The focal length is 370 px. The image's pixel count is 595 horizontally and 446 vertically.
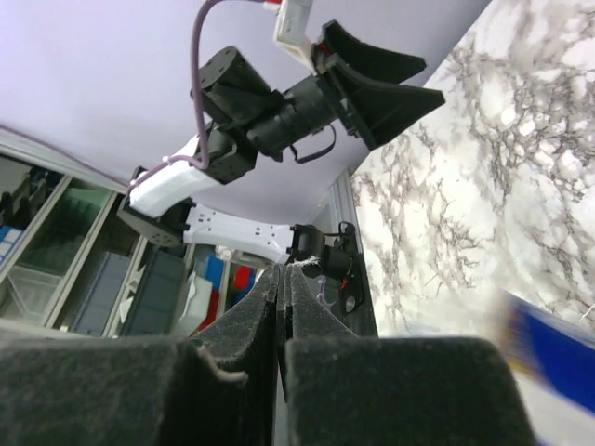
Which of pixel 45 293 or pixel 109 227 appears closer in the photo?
pixel 45 293

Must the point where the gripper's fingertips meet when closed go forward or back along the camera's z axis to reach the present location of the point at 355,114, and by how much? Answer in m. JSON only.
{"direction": "forward", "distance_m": 0.198}

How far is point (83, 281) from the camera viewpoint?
1915 mm

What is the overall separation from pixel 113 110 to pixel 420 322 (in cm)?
72.8

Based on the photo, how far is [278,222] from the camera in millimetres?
1075

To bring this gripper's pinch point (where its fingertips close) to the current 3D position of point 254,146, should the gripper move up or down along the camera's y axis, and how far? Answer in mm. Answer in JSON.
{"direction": "up", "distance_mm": 110}

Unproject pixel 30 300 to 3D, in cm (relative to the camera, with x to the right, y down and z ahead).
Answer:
(-128.7, 36.3, 172.9)

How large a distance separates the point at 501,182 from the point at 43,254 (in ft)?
6.934

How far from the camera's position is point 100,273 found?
197.9 centimetres

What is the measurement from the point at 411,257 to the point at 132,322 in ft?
5.552

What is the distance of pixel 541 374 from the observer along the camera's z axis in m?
0.361

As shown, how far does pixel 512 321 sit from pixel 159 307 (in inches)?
74.71

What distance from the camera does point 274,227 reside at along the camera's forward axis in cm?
68.8

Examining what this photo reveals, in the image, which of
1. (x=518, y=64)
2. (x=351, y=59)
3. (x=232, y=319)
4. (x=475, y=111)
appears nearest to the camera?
(x=232, y=319)

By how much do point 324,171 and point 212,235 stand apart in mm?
399

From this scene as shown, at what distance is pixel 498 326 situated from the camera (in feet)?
1.376

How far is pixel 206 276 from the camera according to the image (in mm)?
2279

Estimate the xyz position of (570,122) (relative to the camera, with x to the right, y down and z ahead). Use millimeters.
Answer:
(316, -120, 422)

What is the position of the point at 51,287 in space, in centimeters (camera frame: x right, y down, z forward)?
(-123.9, 31.5, 181.0)

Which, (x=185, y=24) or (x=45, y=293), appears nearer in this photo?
(x=185, y=24)

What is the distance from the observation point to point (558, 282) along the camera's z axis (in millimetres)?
376

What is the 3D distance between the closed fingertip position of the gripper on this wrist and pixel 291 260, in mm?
538

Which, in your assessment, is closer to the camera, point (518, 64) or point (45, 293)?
point (518, 64)

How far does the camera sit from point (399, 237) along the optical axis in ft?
2.119

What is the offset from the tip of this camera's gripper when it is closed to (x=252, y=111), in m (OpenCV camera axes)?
(-0.043, -0.138, 0.239)

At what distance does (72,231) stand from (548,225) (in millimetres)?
2218

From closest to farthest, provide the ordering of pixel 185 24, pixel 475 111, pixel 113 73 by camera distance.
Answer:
pixel 475 111
pixel 185 24
pixel 113 73
